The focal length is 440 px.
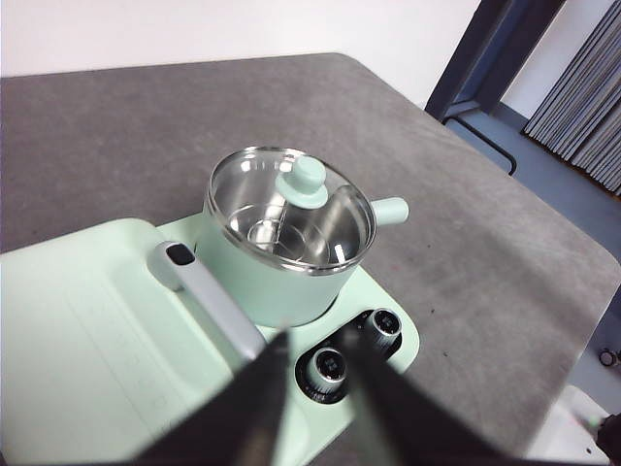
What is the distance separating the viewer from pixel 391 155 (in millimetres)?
826

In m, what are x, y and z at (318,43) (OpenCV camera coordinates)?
(0.002, -0.439, 1.019)

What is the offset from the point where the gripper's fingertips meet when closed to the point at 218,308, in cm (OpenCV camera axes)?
(-7.2, 2.4, 19.5)

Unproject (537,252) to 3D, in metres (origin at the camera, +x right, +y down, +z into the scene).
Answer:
(0.375, 0.033, 0.758)

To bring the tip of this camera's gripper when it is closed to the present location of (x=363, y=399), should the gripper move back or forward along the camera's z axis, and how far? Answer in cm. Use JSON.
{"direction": "back", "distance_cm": 3.1}

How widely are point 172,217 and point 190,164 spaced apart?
0.110m

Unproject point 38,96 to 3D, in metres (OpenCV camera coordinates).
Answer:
(-0.379, -0.186, 0.600)

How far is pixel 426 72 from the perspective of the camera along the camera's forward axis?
1.469 meters

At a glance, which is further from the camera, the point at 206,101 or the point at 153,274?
the point at 206,101

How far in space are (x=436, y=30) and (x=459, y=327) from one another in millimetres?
1074

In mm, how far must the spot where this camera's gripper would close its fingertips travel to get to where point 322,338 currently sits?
299

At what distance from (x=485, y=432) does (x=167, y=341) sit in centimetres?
34.9

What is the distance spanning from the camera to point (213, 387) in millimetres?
314

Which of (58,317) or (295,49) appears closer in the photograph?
(58,317)

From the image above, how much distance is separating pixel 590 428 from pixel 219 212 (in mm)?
496

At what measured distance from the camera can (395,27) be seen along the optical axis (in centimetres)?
118.4

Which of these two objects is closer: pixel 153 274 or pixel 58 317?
pixel 58 317

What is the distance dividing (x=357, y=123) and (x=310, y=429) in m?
0.647

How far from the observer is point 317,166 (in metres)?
0.374

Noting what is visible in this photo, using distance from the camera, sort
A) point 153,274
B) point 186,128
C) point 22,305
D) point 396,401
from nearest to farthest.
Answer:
point 396,401
point 22,305
point 153,274
point 186,128

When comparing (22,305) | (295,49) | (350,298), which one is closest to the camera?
(22,305)

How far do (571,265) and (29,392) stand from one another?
0.790 m

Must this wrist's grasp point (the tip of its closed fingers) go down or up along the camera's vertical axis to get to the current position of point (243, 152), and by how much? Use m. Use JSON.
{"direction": "up", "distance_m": 0.107}

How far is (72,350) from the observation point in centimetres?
30.2

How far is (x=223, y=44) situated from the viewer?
829 millimetres

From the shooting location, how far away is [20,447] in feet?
0.846

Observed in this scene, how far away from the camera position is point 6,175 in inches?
19.46
